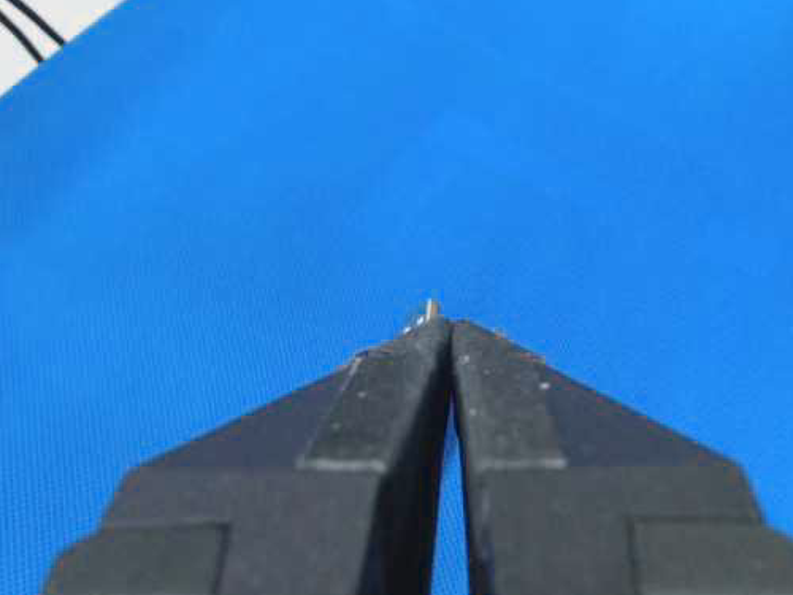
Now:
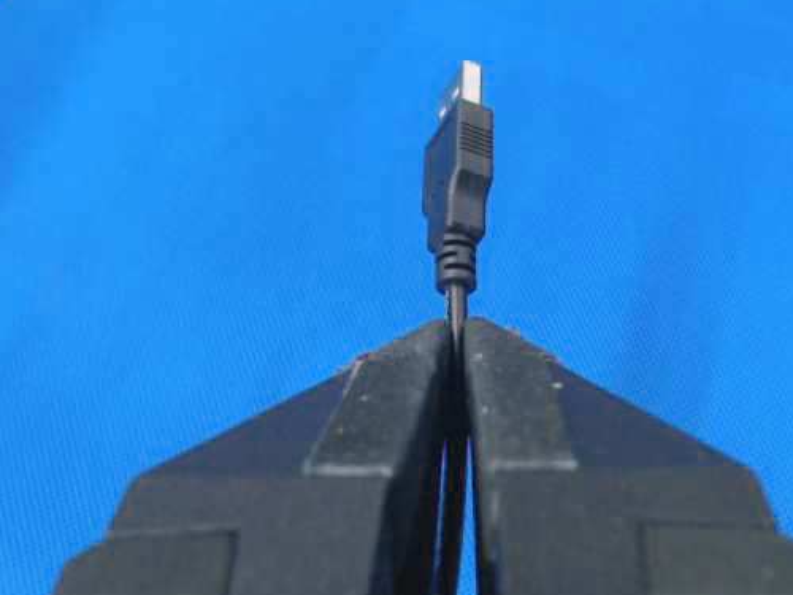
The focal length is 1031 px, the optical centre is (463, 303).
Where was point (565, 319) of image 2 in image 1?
hidden
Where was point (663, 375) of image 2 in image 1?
hidden
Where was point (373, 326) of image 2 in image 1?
hidden
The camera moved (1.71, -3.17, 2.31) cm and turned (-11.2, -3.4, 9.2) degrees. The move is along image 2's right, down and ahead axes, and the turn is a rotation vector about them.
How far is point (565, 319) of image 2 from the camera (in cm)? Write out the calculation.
In image 1: hidden, so can't triangulate
Estimated depth ≈ 26.0 cm
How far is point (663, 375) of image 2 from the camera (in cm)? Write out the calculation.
In image 1: hidden, so can't triangulate
Estimated depth ≈ 25.3 cm
